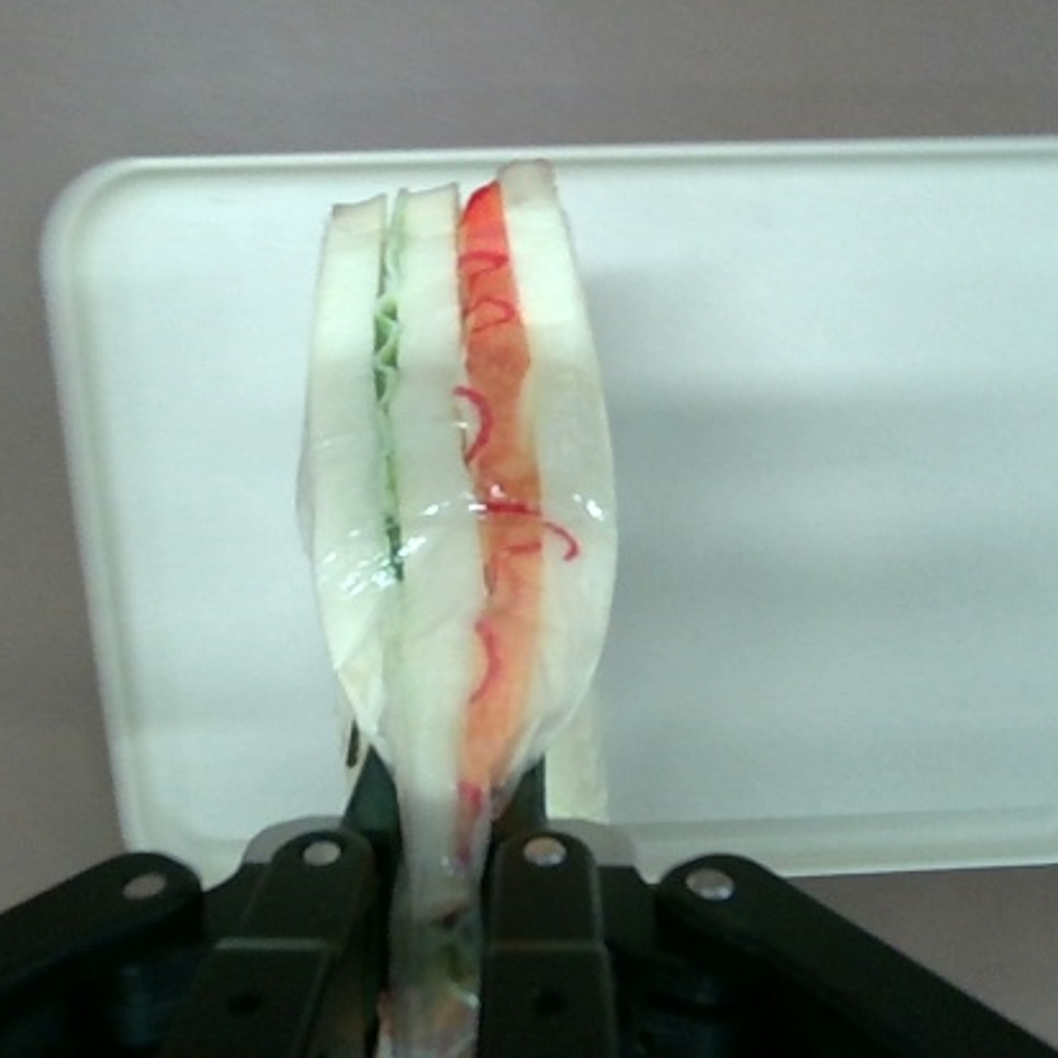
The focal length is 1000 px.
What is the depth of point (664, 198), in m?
0.323
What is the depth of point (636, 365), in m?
0.335
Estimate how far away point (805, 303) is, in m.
0.332
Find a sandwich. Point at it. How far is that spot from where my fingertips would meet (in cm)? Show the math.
Where the fingertips would meet: at (463, 774), depth ≈ 16.3 cm
Sandwich: at (459, 534), depth ≈ 14.0 cm
Forward = object depth - fingertip depth = 14.0 - 16.3 = -2.3 cm
Right of the fingertips ≈ 0.1 cm
Down from the fingertips ≈ -4.1 cm
Straight-line distance = √(forward² + right² + down²) = √((-2.3)² + 0.1² + (-4.1)²) = 4.7 cm
